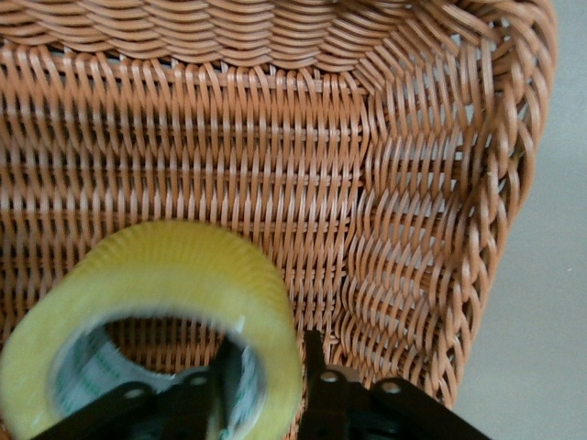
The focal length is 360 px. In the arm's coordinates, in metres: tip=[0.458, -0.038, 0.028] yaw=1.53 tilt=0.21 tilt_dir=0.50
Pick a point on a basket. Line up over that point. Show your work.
Basket: pixel (359, 135)
Spot straight below the gripper: (272, 350)
Error right in the image ≈ 0.046 m
Error up in the image ≈ 0.095 m
Image right, in the arm's axes = (cos(yaw), sin(yaw)) = (cos(1.53), sin(1.53)) = (0.041, 0.999)
Image up, in the arm's axes = (-sin(yaw), cos(yaw)) = (-0.999, 0.041)
Move = error right · image right + error up · image up = 0.046 · (0.041, 0.999) + 0.095 · (-0.999, 0.041) = (-0.093, 0.050) m
Target = tip + move = (0.458, -0.038) + (-0.093, 0.050) = (0.365, 0.012) m
Length of the move = √((-0.093)² + 0.050²) = 0.106 m
Lined up before the move (within 0.02 m)? 0.106 ≥ 0.02, so no
